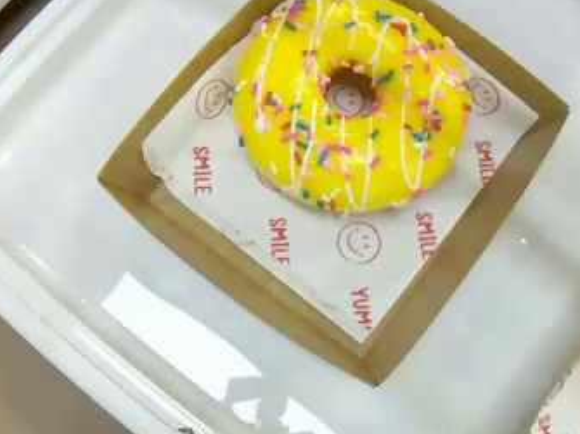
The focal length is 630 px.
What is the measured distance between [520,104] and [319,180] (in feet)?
0.32

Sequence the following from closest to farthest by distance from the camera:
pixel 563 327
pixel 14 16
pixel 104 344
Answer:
pixel 104 344 → pixel 563 327 → pixel 14 16

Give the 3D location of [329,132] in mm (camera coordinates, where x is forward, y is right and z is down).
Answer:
(229, 14, -31)

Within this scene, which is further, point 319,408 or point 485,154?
point 485,154

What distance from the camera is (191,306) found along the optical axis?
0.24m

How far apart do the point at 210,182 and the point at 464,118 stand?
0.10 meters

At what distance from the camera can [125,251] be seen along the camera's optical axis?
247 mm

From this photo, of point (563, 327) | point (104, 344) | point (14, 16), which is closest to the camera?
point (104, 344)

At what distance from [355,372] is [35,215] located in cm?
14.4

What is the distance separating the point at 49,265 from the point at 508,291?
189mm

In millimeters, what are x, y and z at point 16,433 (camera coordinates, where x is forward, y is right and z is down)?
(234, -116, 86)

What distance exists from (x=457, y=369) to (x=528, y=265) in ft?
0.18

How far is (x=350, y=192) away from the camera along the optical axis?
0.23 m

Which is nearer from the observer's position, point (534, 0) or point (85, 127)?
point (85, 127)

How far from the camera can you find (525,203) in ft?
0.85

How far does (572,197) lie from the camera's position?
0.854 ft

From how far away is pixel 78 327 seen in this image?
224mm

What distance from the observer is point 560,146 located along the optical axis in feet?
0.87

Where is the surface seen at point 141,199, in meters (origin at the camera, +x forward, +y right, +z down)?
(0.241, -0.058, -0.007)

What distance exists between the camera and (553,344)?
0.797 feet

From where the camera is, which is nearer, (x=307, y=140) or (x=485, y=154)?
(x=307, y=140)

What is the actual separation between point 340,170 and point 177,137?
0.07 meters

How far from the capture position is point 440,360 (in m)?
0.24
